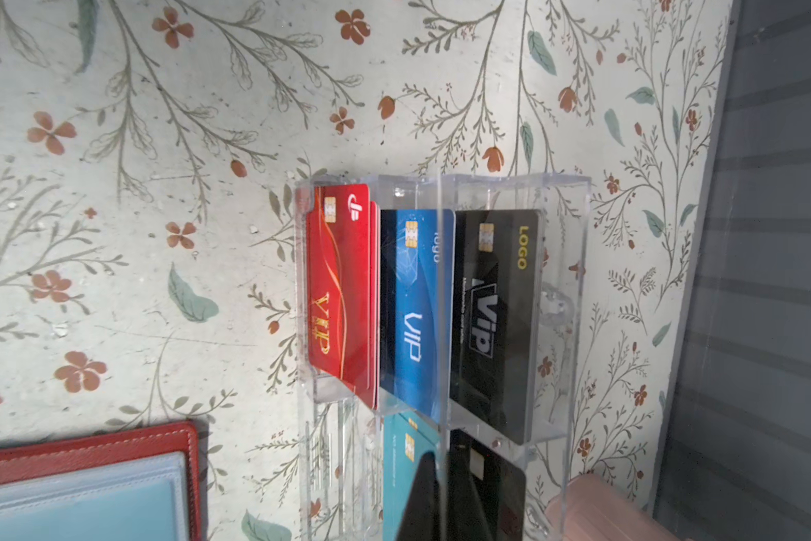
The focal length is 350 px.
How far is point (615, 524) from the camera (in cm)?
25.8
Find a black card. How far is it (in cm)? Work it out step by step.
Location: (499, 237)
Edges: (490, 424), (499, 210)
Size in pixels = sqrt((499 - 490)^2 + (424 - 210)^2) = 214 px
Actual size ≈ 8.7 cm
Distance = focal length * actual size / size in pixels = 350 * 8.7 / 214 = 14.2 cm
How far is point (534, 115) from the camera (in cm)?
23.7
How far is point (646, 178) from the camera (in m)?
0.293
